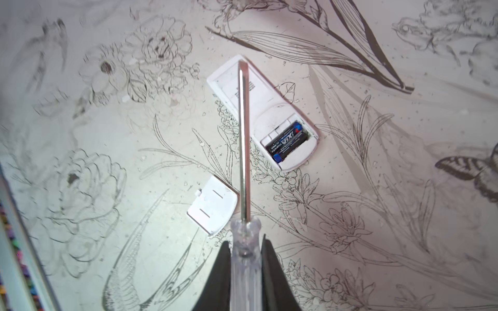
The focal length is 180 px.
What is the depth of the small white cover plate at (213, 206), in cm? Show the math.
True size ~ 4.9 cm
Edges: (198, 224), (228, 187)
Size in the image = sqrt((228 - 198)**2 + (224 - 187)**2) = 48 px
Distance from the camera = focal length * true size / size in the image = 180 * 4.9 / 48 = 18.4 cm
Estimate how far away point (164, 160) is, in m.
0.212
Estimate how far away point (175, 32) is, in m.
0.260
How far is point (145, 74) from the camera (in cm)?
24.7
